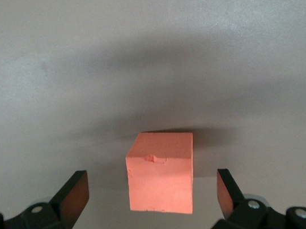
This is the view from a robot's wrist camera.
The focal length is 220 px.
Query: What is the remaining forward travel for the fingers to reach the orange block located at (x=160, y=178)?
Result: 4.6 centimeters
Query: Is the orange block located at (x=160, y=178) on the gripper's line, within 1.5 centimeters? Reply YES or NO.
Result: NO
